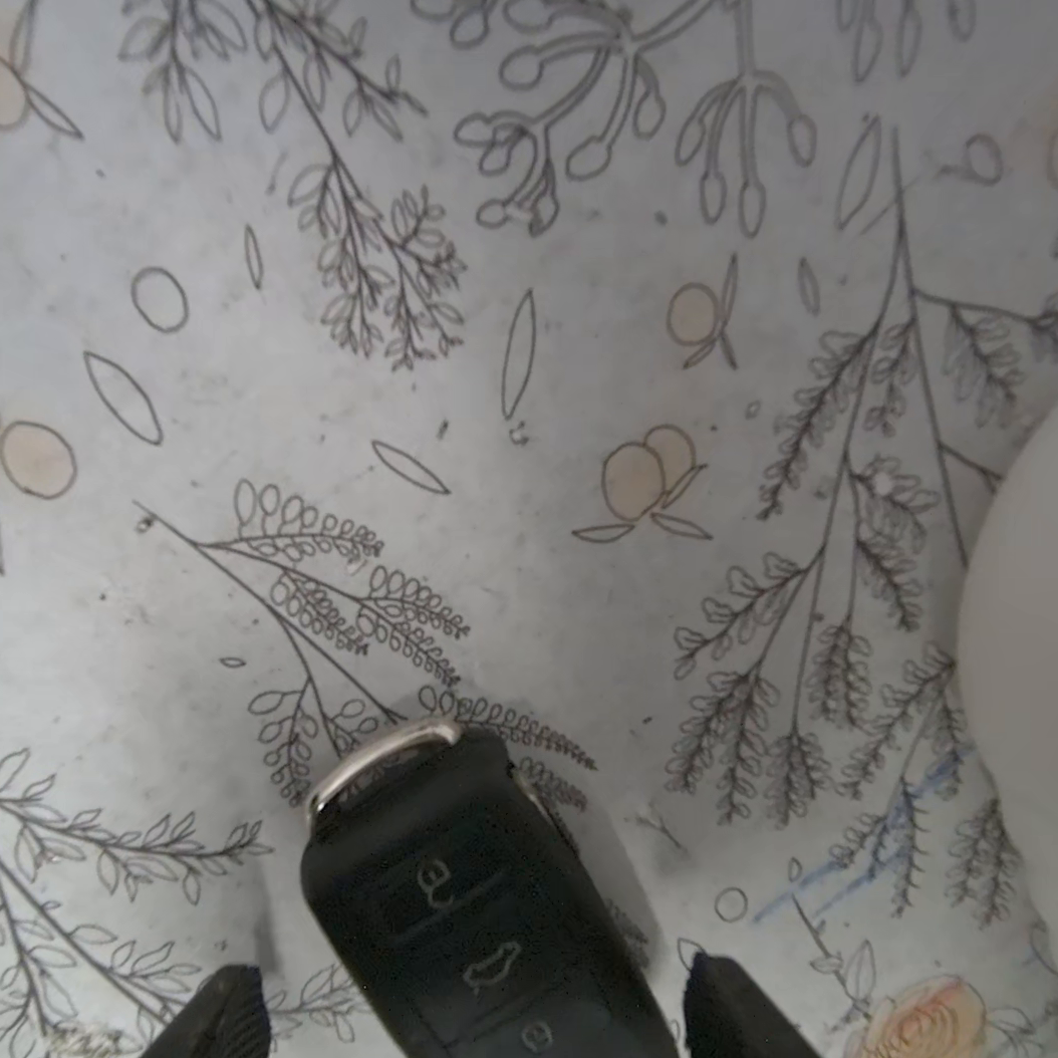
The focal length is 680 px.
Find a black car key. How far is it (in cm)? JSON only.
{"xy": [449, 888], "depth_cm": 8.4}
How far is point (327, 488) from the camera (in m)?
0.085
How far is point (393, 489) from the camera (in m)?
0.086
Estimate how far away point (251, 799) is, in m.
0.095
